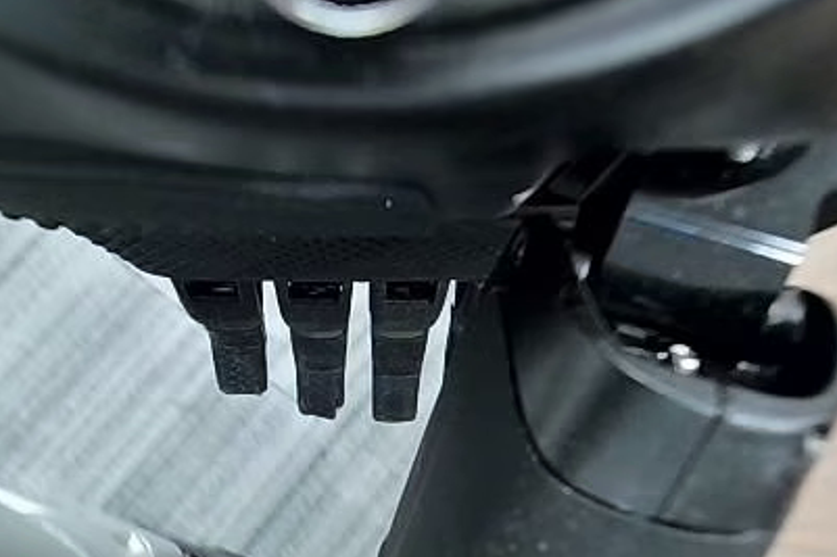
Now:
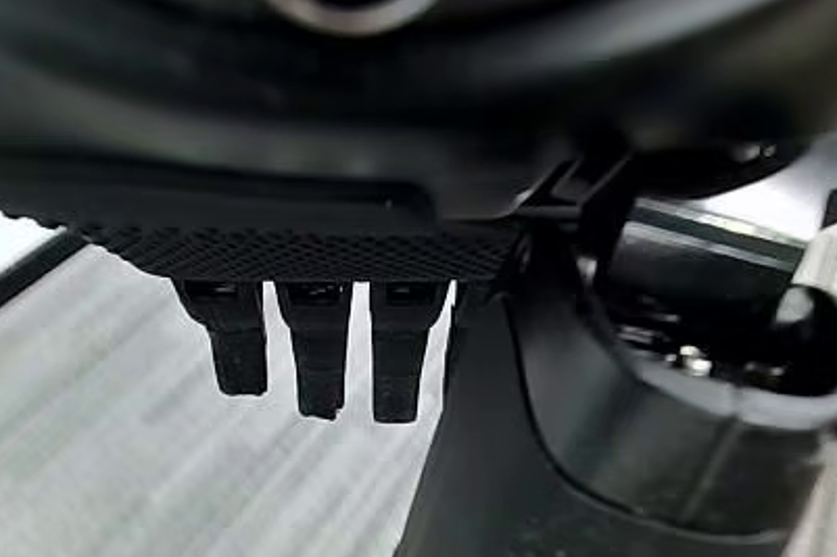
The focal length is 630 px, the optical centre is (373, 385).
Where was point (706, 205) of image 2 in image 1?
moved
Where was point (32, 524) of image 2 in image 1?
hidden
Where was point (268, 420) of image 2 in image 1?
hidden
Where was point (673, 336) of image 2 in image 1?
on the gripper
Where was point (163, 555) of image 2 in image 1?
hidden
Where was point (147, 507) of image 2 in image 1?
hidden
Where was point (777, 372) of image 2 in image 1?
on the gripper
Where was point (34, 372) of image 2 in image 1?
out of view
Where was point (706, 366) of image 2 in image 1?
on the gripper
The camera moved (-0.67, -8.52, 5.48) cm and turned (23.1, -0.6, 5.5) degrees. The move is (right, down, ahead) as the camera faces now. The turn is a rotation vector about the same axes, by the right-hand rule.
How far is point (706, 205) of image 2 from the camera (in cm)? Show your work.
Same point in image 1: it moved, so can't triangulate
Depth by eye ≈ 5.7 cm
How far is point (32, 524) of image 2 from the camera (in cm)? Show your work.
Same point in image 1: hidden, so can't triangulate
Depth by eye ≈ 63.1 cm
